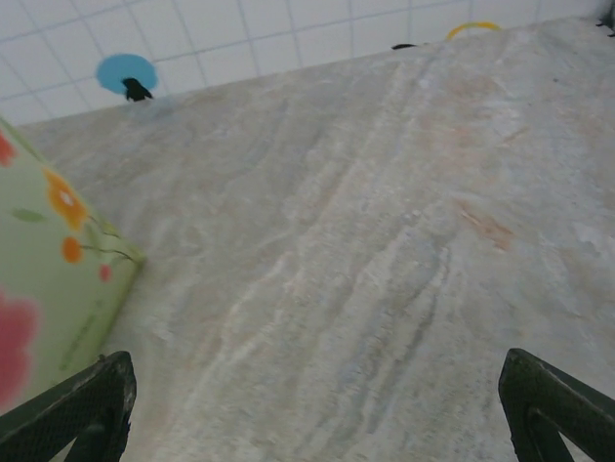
Euclidean distance the surface at (208, 447) to the surface at (283, 154) ... 26.0 centimeters.
the surface at (534, 381) distance from viewpoint ... 8.0 centimeters.
foreground pick, the surface at (283, 154) vs the surface at (266, 19) ... The surface at (283, 154).
the surface at (12, 369) camera depth ... 19.5 centimeters.
the surface at (208, 447) depth from viewpoint ... 21.5 centimeters.
